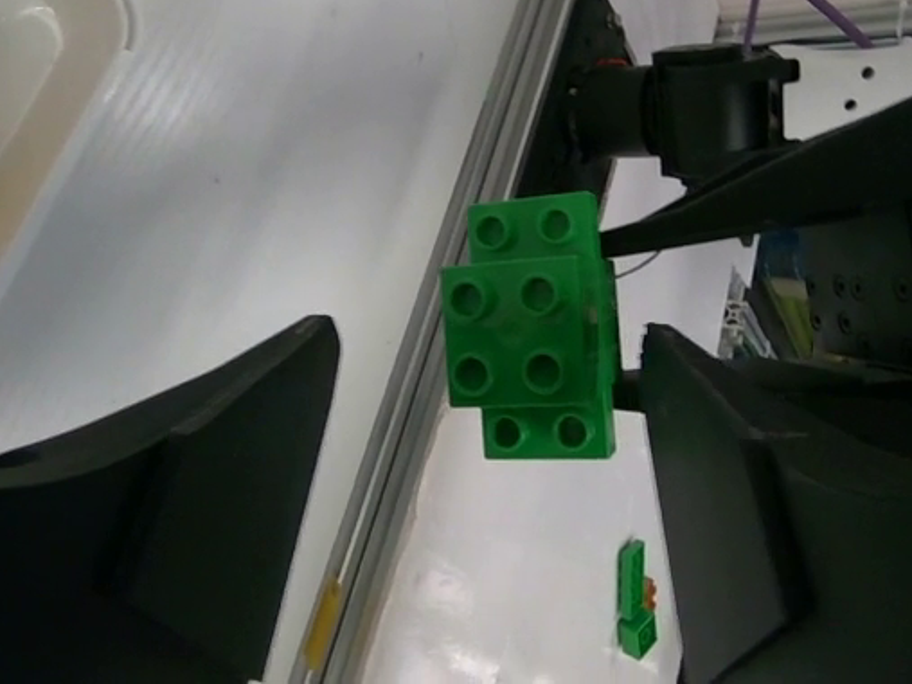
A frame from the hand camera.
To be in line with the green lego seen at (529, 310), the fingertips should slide 10 mm right.
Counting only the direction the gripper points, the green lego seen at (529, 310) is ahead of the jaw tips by 7 mm.
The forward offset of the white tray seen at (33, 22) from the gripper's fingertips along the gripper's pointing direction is 110 mm.
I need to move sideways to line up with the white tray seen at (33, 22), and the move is 142 mm left.
